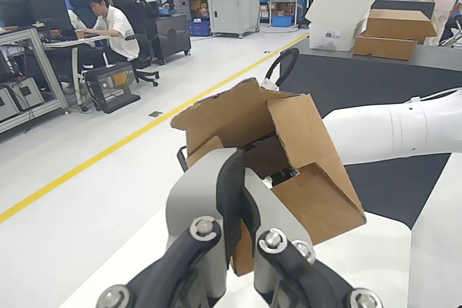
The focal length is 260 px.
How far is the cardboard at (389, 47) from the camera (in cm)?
92.3
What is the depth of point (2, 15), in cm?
250.1
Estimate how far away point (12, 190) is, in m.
1.849
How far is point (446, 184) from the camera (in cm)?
172.6
